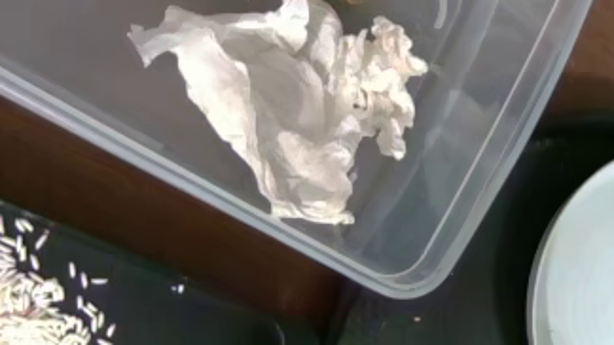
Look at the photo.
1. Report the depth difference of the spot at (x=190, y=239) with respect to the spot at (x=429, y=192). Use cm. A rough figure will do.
4 cm.
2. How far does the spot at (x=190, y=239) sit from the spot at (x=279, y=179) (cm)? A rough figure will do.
roughly 7 cm
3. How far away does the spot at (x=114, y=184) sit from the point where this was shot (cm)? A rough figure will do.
I'd estimate 29 cm.
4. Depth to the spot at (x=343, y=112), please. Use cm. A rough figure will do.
It's about 28 cm away.
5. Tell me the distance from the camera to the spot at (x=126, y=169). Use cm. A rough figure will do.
Its depth is about 29 cm.
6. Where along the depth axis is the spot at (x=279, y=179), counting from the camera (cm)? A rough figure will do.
The camera is 25 cm from the spot at (x=279, y=179).
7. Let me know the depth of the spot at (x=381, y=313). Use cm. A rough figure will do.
32 cm from the camera.
